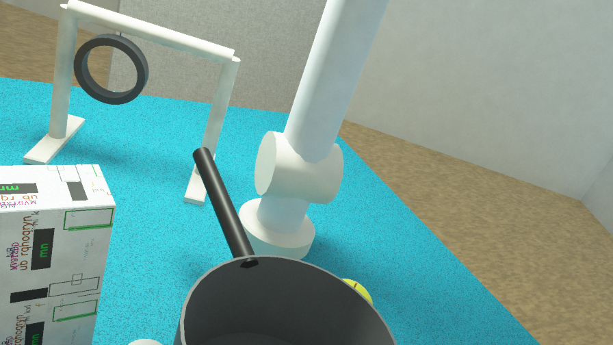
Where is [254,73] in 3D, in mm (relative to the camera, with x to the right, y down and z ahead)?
(-215, -411, 1964)

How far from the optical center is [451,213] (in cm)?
260.9

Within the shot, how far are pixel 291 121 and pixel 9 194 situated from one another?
0.337 m

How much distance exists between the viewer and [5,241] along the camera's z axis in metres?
0.355

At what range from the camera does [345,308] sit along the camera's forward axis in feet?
1.632

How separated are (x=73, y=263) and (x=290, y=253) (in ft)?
1.041

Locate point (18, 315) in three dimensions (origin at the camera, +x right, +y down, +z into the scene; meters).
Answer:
(-0.244, 0.120, 0.399)

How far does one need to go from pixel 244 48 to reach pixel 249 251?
152.4 cm

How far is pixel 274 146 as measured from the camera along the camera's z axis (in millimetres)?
614

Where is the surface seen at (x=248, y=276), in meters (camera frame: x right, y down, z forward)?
(-0.061, 0.108, 0.491)

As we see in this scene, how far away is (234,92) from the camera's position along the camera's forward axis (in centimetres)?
197.3

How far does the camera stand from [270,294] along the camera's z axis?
1.690 feet

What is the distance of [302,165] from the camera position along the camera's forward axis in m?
0.614

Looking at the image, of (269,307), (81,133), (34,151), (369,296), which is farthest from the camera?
(81,133)

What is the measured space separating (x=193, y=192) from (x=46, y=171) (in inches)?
13.18

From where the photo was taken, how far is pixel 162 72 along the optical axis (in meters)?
1.792

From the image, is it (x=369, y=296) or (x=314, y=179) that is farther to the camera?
(x=314, y=179)

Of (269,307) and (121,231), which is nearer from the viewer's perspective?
(269,307)

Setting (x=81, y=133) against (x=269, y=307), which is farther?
(x=81, y=133)

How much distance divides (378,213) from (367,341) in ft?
1.408

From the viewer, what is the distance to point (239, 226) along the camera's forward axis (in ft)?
1.654

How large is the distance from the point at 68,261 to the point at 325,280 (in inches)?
9.76

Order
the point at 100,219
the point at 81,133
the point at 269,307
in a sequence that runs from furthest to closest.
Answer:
1. the point at 81,133
2. the point at 269,307
3. the point at 100,219
